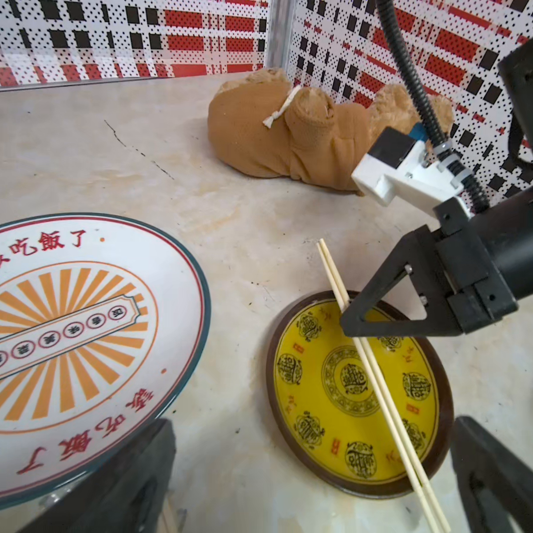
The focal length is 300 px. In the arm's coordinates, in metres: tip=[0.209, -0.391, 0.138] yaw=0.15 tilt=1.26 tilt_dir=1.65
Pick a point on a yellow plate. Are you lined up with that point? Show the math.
Yellow plate: at (307, 405)
Spot straight below the gripper: (262, 504)
Error right in the picture ≈ 0.027 m
Error up in the picture ≈ 0.057 m
Picture right, in the arm's axes = (cos(yaw), sin(yaw)) = (cos(0.15), sin(0.15)) = (0.989, 0.149)
Picture up, in the arm's axes = (-sin(yaw), cos(yaw)) = (-0.149, 0.989)
Move = error right × picture right + error up × picture up = 0.027 × (0.989, 0.149) + 0.057 × (-0.149, 0.989) = (0.018, 0.060) m
Goal = tip + move = (0.209, -0.391) + (0.018, 0.060) = (0.227, -0.331) m
Distance to move = √(0.018² + 0.060²) = 0.063 m
Lined up (within 0.02 m)? 0.063 ≥ 0.02, so no
